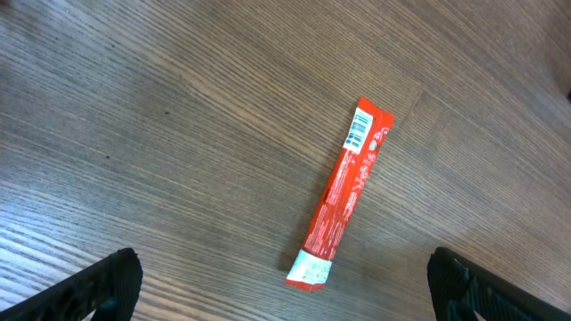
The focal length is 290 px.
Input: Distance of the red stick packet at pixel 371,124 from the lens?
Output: ~22.9 cm
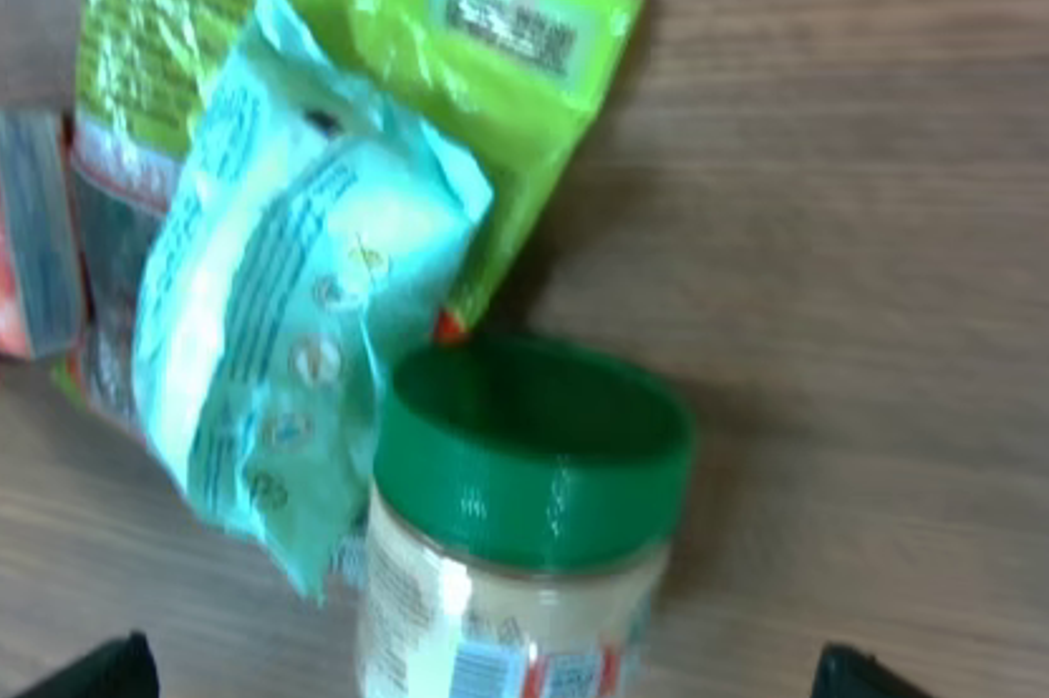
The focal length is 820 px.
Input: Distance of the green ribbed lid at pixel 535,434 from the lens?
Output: ~15.8 cm
